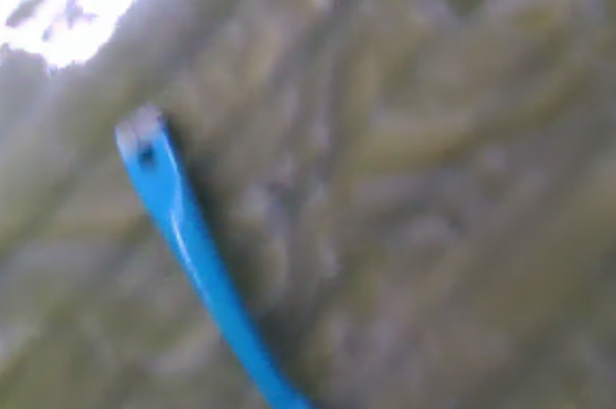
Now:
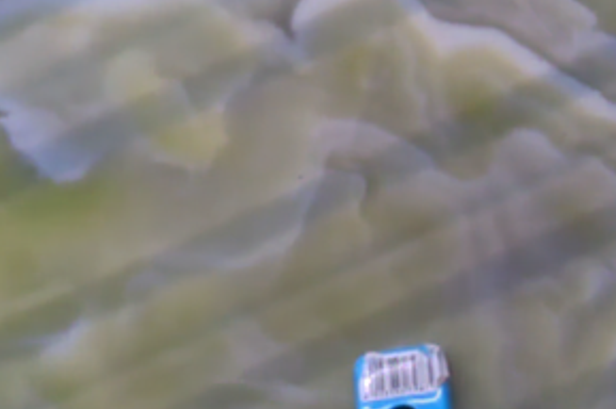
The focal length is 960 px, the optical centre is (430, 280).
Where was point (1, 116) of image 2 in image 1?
out of view
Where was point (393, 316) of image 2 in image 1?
[132, 108]
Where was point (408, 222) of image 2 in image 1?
[119, 50]
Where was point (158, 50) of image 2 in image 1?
out of view
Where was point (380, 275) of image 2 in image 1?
[116, 87]
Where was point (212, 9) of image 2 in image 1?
out of view
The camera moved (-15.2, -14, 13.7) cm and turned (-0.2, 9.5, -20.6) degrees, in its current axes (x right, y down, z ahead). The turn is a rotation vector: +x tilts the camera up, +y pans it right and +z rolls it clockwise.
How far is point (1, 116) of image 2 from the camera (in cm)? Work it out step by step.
Same point in image 1: out of view, so can't triangulate
Depth by eye ≈ 25.7 cm
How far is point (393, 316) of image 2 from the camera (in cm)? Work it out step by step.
Same point in image 1: (132, 108)
Lens distortion: small
With the camera's turn undone = (132, 108) rotated by (0.2, -9.5, 20.6) degrees = (38, -36)
Parallax in x = 38 − 393 = -355 px
Pixels from centre = 38 − 430 = -392 px
Depth = (focal length × move right − pixels from centre × move ahead) / parallax = (960 × (-15.2) − (-392) × 13.7) / (-355) = (-14592 − (-5370.4)) / (-355) = -9221.6 / (-355) = 26.0 cm
